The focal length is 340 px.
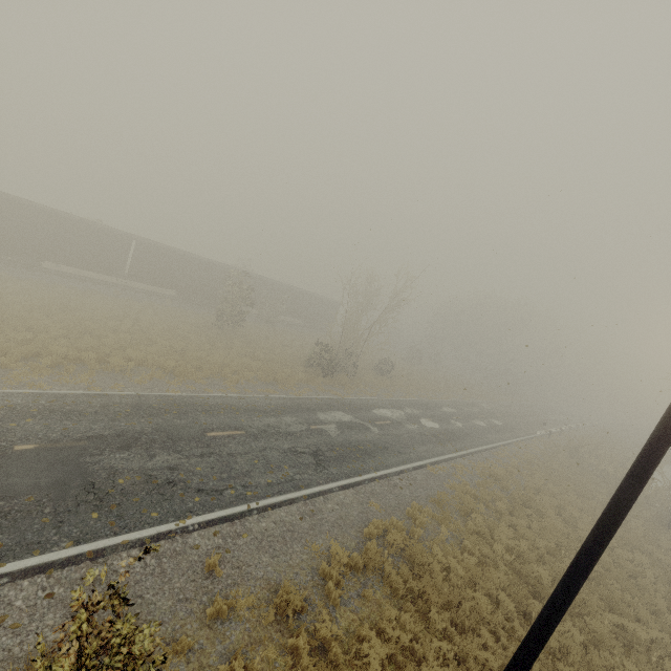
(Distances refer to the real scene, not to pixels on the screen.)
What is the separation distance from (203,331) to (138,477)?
1930cm

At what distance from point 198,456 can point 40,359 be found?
8039mm

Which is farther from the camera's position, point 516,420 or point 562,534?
point 516,420

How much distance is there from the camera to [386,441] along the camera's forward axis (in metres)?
17.2

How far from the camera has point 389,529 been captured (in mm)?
10469

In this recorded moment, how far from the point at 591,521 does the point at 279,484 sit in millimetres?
15752

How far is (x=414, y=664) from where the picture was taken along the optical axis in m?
6.89

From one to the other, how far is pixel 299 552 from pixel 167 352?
1443 cm

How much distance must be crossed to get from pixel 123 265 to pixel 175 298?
21.7 feet

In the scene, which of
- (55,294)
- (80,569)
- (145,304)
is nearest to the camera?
(80,569)

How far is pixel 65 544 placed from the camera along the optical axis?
6660 millimetres

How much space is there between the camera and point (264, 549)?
840 centimetres

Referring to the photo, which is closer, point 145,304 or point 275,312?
point 145,304

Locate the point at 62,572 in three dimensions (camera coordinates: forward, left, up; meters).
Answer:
(6.26, 5.10, -4.43)

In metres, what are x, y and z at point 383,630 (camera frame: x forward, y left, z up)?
(7.44, -1.06, -6.55)

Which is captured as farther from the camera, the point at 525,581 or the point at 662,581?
the point at 662,581

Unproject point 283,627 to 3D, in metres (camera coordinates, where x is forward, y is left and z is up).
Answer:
(6.72, 1.04, -5.85)

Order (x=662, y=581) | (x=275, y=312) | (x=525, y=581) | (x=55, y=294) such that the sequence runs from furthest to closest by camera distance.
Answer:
(x=275, y=312) → (x=55, y=294) → (x=662, y=581) → (x=525, y=581)
